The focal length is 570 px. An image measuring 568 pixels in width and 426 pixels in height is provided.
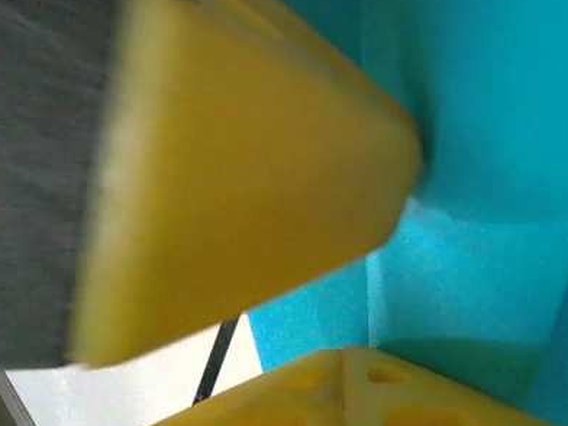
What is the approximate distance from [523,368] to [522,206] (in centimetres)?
2.2

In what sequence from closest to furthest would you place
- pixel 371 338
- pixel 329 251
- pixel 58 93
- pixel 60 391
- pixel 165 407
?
pixel 58 93, pixel 329 251, pixel 371 338, pixel 165 407, pixel 60 391

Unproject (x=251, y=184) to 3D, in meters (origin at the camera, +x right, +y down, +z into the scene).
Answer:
(-0.003, -0.003, 0.053)

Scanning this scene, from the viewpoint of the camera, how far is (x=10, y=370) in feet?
0.18

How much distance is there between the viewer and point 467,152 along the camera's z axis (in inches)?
3.07

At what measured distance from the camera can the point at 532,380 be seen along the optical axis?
0.249 feet

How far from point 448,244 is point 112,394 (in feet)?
0.34

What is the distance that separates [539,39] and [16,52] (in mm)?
60

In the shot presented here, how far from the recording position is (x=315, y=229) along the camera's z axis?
6.2 centimetres

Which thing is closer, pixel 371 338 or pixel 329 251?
pixel 329 251

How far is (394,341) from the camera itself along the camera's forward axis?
9.0 centimetres

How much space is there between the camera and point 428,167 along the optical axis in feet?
0.27

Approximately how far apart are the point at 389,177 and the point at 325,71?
17 millimetres

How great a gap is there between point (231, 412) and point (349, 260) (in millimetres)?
24

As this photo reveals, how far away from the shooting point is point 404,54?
3.27 inches

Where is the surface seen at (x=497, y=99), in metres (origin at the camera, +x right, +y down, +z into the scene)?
(0.029, -0.015, 0.074)

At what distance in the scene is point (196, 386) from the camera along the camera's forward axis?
128mm

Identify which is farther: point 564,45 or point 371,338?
point 371,338

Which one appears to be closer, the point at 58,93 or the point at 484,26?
the point at 58,93

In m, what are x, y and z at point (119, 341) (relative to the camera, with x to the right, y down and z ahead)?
(-0.015, 0.011, 0.053)

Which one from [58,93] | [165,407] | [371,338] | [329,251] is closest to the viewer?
[58,93]

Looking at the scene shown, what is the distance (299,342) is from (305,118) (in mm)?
59

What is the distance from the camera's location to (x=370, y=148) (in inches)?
2.43
